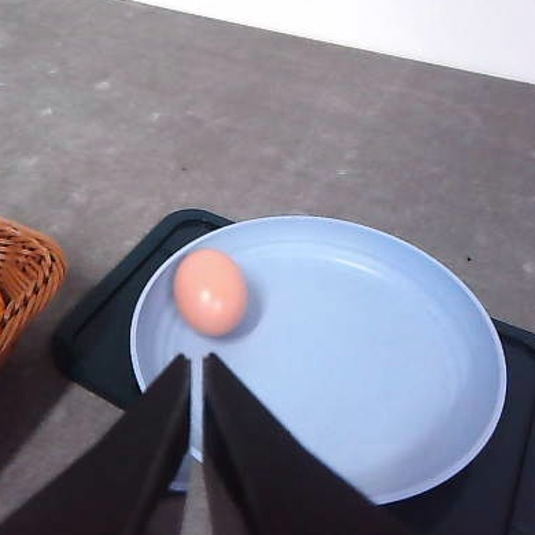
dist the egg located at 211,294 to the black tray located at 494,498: 17 cm
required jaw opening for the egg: 5 cm
